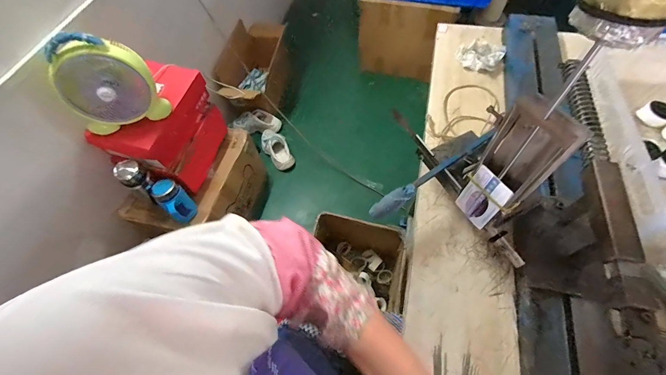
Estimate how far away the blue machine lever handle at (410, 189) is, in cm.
49.3
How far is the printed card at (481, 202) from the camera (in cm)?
41.9
